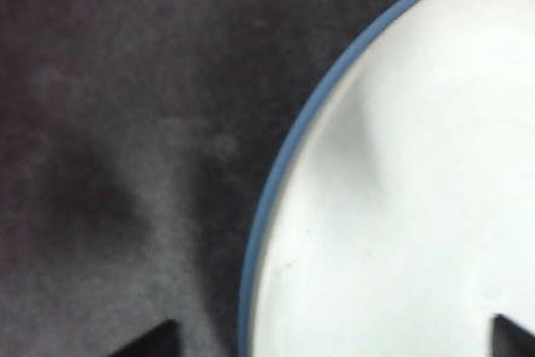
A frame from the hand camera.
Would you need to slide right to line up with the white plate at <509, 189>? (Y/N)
Y
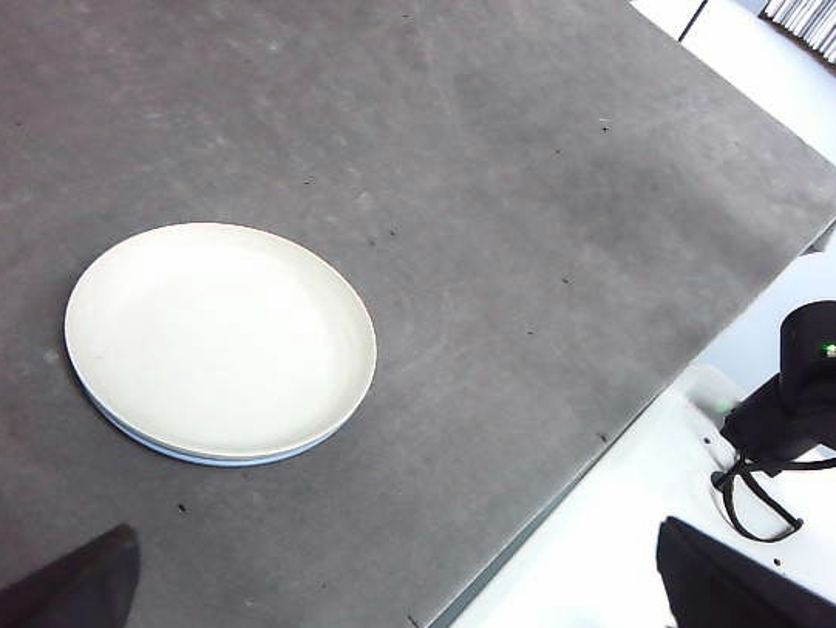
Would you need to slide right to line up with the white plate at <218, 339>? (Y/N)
N
